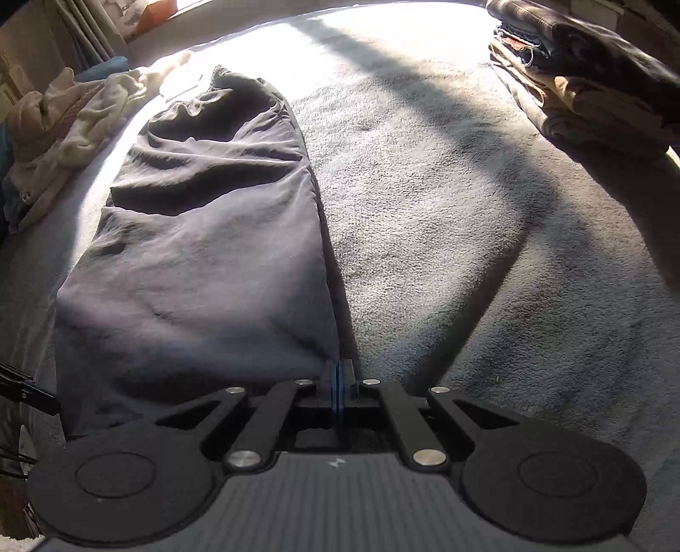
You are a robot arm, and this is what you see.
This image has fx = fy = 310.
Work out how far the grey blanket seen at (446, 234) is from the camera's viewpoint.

23.1 cm

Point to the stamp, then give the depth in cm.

I can't find the stamp in this picture.

